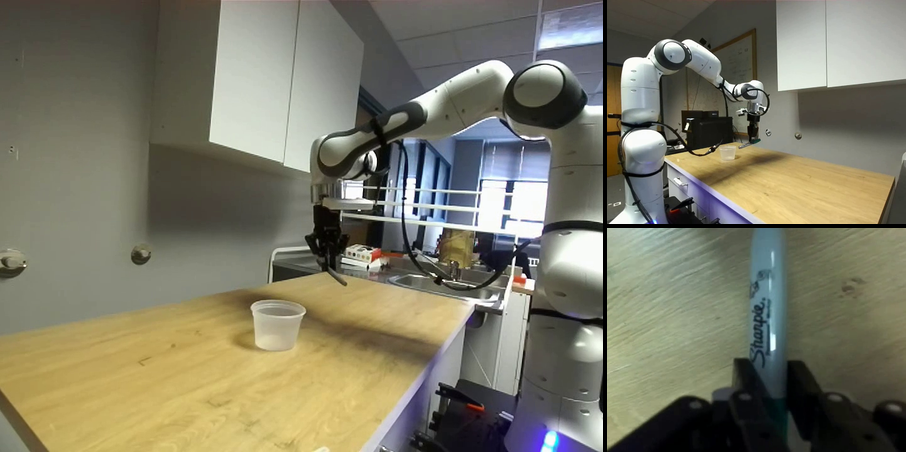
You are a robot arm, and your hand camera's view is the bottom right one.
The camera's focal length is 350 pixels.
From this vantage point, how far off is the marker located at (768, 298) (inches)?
Roughly 6.7 inches.
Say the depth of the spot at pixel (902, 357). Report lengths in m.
The spot at pixel (902, 357) sits about 0.327 metres away.
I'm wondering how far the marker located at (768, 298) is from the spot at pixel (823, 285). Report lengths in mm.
Estimated: 149 millimetres.
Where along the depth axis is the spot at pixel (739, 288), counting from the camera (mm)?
Estimated at 301 millimetres.
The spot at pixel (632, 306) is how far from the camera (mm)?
Looks like 294 millimetres.
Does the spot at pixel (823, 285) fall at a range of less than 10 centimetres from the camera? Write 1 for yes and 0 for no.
0
